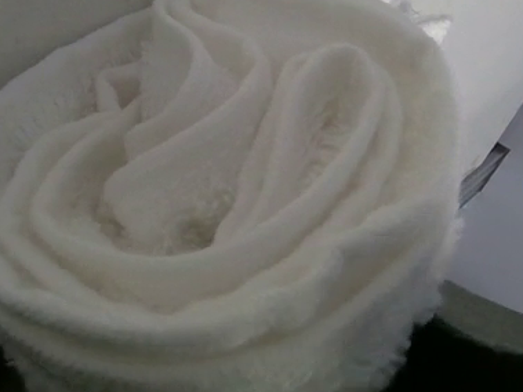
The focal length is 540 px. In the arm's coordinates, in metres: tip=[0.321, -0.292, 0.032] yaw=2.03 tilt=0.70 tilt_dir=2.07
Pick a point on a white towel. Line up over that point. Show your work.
White towel: at (202, 207)
Where the gripper would land: (143, 168)
Error right in the image ≈ -0.019 m, after correcting for the viewing angle (in raw pixels, the point is right of the landing spot)
Error up in the image ≈ 0.055 m, after correcting for the viewing angle (in raw pixels, the point is below the landing spot)
Image right, in the arm's axes = (cos(yaw), sin(yaw)) = (cos(2.03), sin(2.03)) = (-0.443, 0.896)
Image up, in the arm's axes = (-sin(yaw), cos(yaw)) = (-0.896, -0.443)
Move = error right * image right + error up * image up = -0.019 * (-0.443, 0.896) + 0.055 * (-0.896, -0.443) = (-0.041, -0.041) m
Target = tip + move = (0.321, -0.292) + (-0.041, -0.041) = (0.280, -0.333) m
Length of the move = sqrt((-0.041)^2 + (-0.041)^2) = 0.058 m
Lined up before the move (within 0.02 m)? 0.058 >= 0.02, so no
